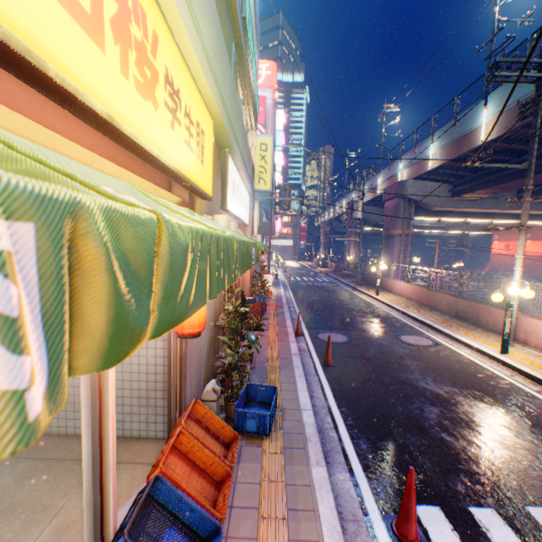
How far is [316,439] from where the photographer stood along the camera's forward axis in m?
4.48

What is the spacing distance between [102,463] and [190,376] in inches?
86.5

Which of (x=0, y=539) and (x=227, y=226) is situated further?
(x=227, y=226)

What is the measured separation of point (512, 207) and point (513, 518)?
2757 cm

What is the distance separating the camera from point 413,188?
75.4 ft

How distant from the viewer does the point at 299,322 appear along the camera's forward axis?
10.4 meters

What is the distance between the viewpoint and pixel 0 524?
9.77 feet

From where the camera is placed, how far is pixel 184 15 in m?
2.79

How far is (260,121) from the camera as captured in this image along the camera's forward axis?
43.6m

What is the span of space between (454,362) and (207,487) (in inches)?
326

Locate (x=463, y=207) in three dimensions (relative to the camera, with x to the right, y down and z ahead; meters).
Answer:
(16.41, -5.44, 23.08)

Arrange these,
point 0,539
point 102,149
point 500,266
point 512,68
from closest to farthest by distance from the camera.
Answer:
point 102,149, point 0,539, point 512,68, point 500,266

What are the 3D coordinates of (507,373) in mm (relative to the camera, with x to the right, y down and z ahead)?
(6800, 2932, 7785)

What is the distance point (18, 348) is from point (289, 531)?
3.96 metres

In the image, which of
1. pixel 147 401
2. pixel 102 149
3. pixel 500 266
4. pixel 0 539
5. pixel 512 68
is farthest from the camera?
pixel 500 266

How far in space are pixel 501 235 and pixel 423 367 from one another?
35531mm

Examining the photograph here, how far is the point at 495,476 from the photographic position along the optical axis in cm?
414

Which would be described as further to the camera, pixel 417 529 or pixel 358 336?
pixel 358 336

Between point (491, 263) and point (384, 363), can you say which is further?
point (491, 263)

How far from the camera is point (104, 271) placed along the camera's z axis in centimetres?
44

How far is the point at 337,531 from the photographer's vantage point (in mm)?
3037

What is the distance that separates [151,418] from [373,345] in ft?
25.2

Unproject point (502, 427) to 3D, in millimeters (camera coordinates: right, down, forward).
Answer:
(4557, 3074, 5332)
